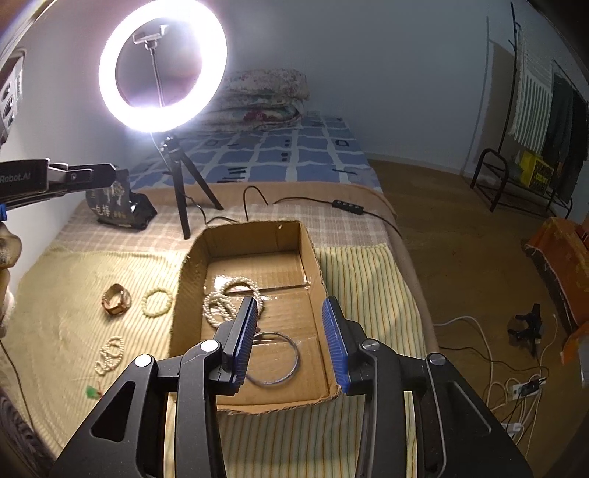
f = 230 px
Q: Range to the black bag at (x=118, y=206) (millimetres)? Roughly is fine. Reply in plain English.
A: Depth: 413 millimetres.
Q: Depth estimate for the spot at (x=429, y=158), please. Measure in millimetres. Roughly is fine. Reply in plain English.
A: The spot at (x=429, y=158) sits about 1471 millimetres away.
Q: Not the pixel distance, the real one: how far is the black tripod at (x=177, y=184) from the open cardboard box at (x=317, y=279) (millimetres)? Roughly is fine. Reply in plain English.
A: Roughly 319 millimetres.
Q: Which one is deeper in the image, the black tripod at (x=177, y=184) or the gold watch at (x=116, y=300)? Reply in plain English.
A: The black tripod is more distant.
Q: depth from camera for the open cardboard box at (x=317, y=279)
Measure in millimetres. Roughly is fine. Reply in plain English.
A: Somewhere near 280 millimetres.
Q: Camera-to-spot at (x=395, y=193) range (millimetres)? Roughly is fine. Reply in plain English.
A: Estimated at 1198 millimetres.
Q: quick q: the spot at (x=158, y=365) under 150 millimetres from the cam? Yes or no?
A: Yes.
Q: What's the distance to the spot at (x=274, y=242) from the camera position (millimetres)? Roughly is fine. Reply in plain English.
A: 369 millimetres from the camera.
